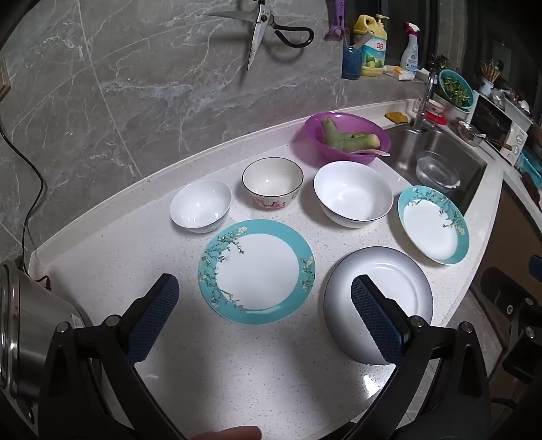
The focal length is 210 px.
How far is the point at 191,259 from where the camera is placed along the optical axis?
15.27 inches

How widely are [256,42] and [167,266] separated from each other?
485 millimetres

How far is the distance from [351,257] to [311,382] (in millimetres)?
227

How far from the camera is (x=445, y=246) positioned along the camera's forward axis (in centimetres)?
34.7

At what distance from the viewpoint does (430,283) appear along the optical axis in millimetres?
316

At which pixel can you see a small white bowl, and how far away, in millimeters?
[201, 205], 464 millimeters

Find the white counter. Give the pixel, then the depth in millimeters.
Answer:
(237, 355), 277 millimeters

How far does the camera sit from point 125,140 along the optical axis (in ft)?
1.098

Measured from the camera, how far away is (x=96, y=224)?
1.310ft

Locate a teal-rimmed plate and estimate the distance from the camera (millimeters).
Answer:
[256, 271], 372 millimeters

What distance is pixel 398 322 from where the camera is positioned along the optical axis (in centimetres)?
6.5

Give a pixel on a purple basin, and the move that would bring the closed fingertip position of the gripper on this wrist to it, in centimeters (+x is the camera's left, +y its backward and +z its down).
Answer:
(324,151), offset (-13.2, -32.8, -19.1)

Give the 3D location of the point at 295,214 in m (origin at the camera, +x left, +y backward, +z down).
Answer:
(-0.060, -0.445, -0.010)

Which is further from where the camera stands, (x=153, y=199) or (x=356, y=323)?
(x=153, y=199)

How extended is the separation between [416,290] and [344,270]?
15.2 centimetres

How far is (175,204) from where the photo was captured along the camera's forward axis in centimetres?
42.9

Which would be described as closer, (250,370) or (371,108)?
(250,370)

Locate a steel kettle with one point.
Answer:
(24,332)

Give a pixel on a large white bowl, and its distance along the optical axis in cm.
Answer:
(353, 194), 46.9 cm

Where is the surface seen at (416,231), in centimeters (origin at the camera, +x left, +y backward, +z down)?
(-34.0, -39.1, 2.8)

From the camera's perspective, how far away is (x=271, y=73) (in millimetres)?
409

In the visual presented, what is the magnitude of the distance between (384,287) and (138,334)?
1.248ft

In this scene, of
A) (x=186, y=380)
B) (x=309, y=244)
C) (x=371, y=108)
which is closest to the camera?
(x=186, y=380)
